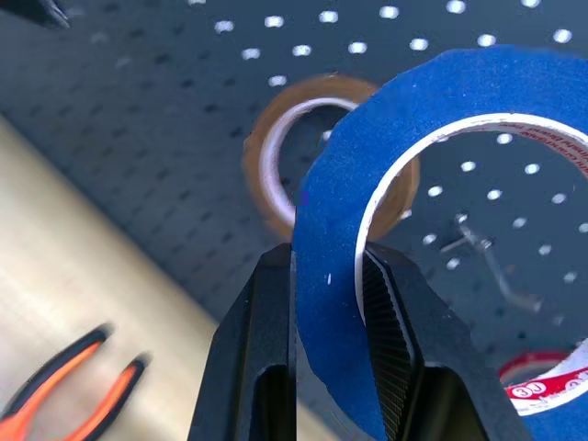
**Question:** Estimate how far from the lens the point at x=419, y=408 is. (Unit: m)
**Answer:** approximately 0.061 m

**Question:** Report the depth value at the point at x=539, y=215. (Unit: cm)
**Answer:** approximately 21.4 cm

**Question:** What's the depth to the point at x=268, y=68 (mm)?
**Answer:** approximately 218 mm

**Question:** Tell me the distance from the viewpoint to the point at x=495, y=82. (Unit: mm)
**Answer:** approximately 94 mm

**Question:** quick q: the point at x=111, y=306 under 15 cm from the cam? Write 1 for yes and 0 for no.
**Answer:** 0

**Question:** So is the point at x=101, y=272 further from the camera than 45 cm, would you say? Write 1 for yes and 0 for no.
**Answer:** 0

